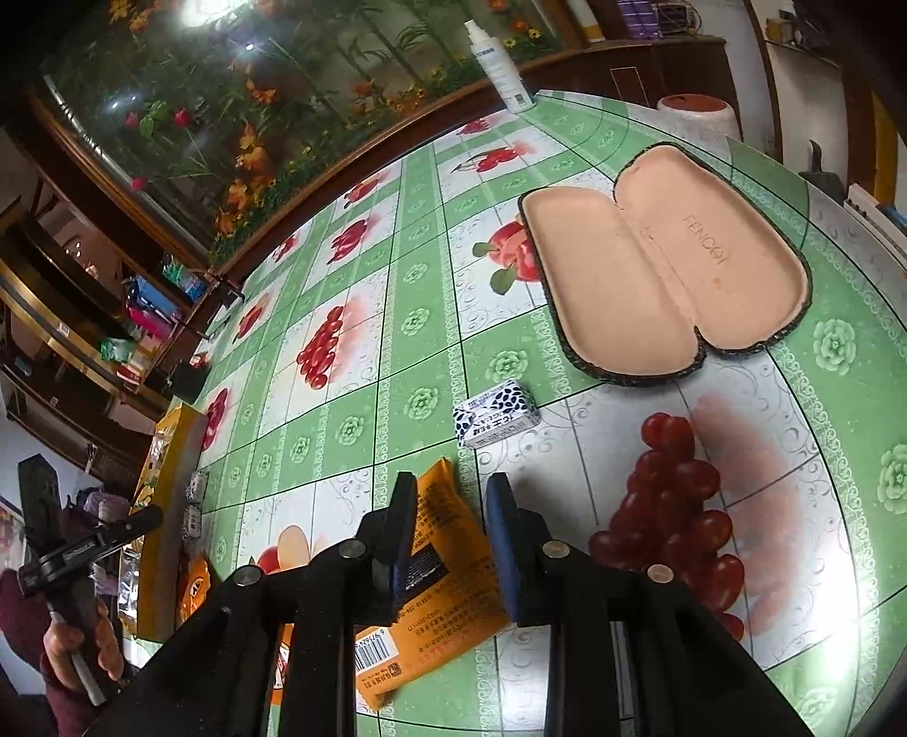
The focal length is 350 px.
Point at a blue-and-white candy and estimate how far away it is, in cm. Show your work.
Position in the image: (495, 413)
Edges: (455, 433), (531, 398)
Span in the image = √((531 − 455)² + (433 − 398)²) = 84 px
True span ≈ 3.7 cm
Depth = focal length × true span ÷ span in the image = 350 × 3.7 ÷ 84 = 15.4 cm
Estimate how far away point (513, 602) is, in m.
0.068
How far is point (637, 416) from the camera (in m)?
0.126
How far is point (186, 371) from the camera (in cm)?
43.6
